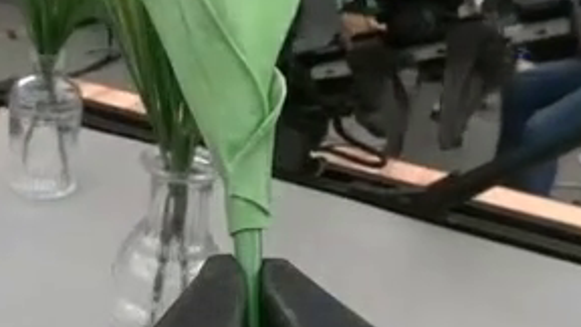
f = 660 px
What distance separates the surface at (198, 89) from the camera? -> about 109 mm
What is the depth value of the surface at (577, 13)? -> about 419 mm
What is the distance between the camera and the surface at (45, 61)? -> about 542 mm
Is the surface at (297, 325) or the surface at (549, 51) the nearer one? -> the surface at (297, 325)
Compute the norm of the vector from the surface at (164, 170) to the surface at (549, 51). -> about 255 mm
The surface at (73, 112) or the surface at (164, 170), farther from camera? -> the surface at (73, 112)
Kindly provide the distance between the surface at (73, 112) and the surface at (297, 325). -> about 536 mm
